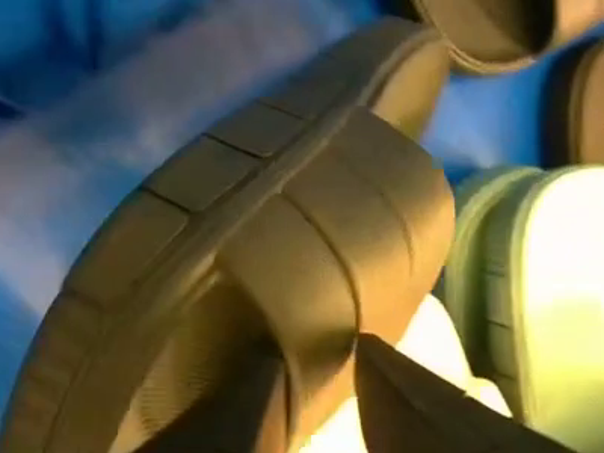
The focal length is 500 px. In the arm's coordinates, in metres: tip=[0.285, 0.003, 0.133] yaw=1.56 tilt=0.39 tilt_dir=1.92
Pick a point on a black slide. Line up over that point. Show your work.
Black slide: pixel (255, 287)
Where the gripper would land: (332, 352)
Error right in the picture ≈ -0.020 m
Error up in the picture ≈ 0.018 m
Picture right, in the arm's axes = (cos(yaw), sin(yaw)) = (cos(1.56), sin(1.56)) = (0.011, 1.000)
Picture up, in the arm's axes = (-sin(yaw), cos(yaw)) = (-1.000, 0.011)
Move = error right * picture right + error up * picture up = -0.020 * (0.011, 1.000) + 0.018 * (-1.000, 0.011) = (-0.018, -0.020) m
New position = tip + move = (0.285, 0.003) + (-0.018, -0.020) = (0.267, -0.017) m
Distance to move = sqrt((-0.018)^2 + (-0.020)^2) = 0.027 m
Lined up before moving (within 0.02 m)? 0.027 >= 0.02, so no
